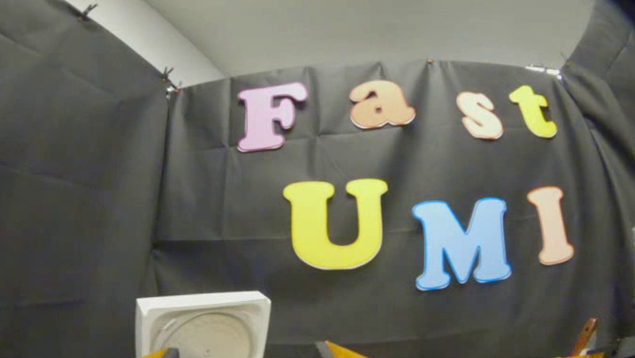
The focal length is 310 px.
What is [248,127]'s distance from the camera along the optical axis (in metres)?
1.23

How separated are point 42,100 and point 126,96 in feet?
1.58

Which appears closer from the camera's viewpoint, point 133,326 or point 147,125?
point 133,326

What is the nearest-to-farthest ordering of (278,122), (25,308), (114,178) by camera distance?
(25,308) → (114,178) → (278,122)

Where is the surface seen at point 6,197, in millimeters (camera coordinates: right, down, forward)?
(-805, 21, 484)

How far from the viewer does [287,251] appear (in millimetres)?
998

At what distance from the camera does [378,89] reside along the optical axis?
3.835 feet

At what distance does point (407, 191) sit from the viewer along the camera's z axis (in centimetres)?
101.3

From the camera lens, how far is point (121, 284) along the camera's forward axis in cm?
86.6

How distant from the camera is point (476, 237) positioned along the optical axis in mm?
913

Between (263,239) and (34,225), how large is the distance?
761 millimetres

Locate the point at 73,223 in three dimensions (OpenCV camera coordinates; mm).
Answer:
(-763, 143, 724)

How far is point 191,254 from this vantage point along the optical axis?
104.6 centimetres

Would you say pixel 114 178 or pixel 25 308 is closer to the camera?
pixel 25 308

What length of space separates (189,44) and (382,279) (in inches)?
127.38

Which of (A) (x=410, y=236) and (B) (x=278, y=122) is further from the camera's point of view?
(B) (x=278, y=122)

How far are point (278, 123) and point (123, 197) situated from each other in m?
0.70

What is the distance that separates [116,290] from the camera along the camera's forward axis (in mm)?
829

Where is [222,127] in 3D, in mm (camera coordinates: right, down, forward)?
(-403, -262, 1264)

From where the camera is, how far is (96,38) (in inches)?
35.86

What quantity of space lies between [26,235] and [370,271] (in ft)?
3.49

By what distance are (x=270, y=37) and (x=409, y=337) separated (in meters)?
3.02

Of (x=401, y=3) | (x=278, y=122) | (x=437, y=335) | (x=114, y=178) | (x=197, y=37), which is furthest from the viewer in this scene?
(x=197, y=37)
